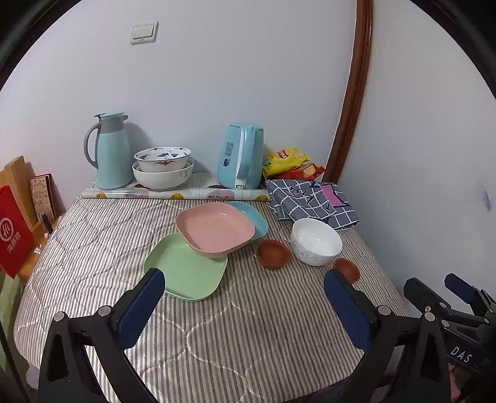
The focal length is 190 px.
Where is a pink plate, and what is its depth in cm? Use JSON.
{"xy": [215, 228], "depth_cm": 39.9}
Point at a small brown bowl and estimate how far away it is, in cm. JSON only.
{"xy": [273, 253], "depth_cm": 39.9}
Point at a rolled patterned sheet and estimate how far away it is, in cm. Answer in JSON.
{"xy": [174, 194], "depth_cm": 50.4}
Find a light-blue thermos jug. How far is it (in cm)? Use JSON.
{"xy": [112, 152], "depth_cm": 44.3}
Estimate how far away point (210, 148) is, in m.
0.650
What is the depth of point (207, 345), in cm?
23.4
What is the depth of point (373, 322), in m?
0.057
